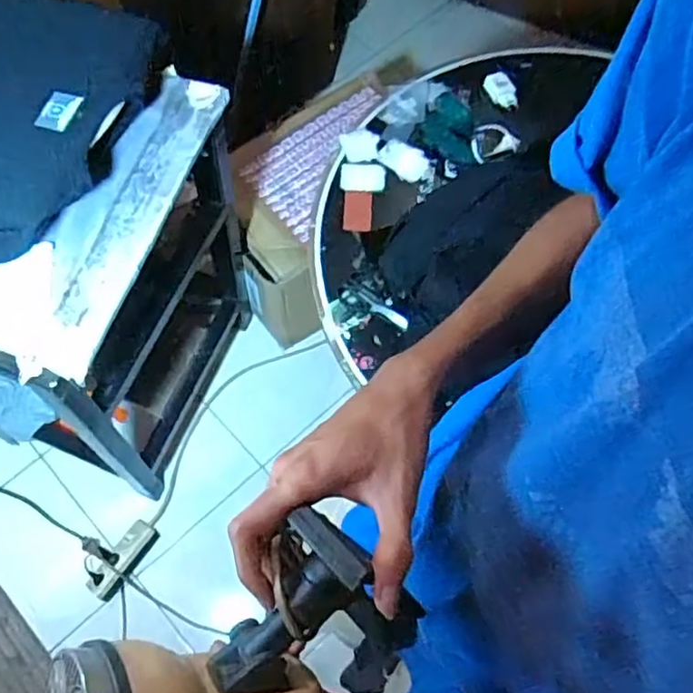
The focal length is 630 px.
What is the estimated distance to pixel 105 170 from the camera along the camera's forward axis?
0.972 metres

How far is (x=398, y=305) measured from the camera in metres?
1.128

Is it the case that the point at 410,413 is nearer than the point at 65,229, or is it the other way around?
the point at 410,413

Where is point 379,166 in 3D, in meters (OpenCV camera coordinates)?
(0.059, -0.346, 1.268)

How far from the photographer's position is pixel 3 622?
1.227 meters

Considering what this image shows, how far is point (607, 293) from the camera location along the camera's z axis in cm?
30.9

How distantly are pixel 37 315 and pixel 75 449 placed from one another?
61.5cm

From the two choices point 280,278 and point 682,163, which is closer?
point 682,163

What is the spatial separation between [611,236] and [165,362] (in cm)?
123.4

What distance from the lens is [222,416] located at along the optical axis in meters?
1.577

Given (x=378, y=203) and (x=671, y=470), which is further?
(x=378, y=203)

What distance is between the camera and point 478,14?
2286 mm

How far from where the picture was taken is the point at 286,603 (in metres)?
0.346

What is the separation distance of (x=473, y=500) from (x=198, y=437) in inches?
47.73

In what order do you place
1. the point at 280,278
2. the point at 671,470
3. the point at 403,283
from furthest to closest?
the point at 280,278, the point at 403,283, the point at 671,470

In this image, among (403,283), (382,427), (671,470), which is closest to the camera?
(671,470)

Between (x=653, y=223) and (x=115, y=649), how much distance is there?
32.8 cm

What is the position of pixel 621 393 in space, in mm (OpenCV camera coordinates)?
(117, 21, 281)

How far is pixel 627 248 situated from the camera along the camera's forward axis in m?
0.299

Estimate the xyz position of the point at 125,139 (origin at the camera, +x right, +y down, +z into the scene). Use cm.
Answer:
(-35.5, -32.9, 100.7)

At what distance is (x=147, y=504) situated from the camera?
1.476 m

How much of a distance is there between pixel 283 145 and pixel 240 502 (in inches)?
34.83

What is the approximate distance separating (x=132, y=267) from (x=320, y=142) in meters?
0.788
